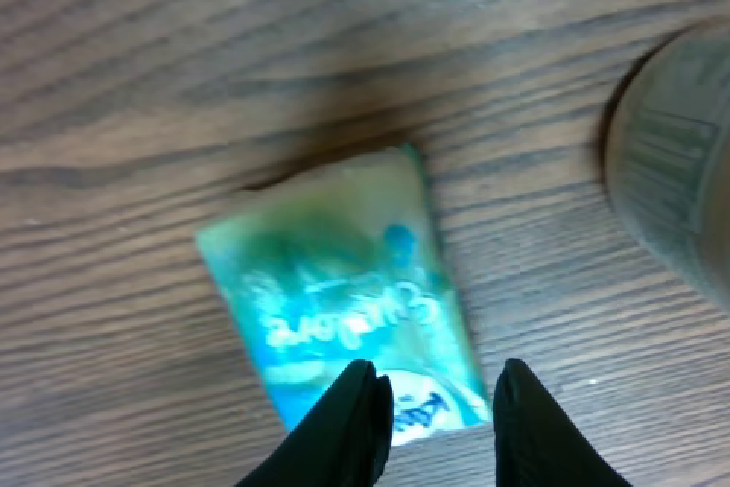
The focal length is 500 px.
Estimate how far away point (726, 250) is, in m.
0.081
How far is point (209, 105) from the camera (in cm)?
12.6
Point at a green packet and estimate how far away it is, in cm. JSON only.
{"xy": [323, 253], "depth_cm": 11.4}
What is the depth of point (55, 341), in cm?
14.4
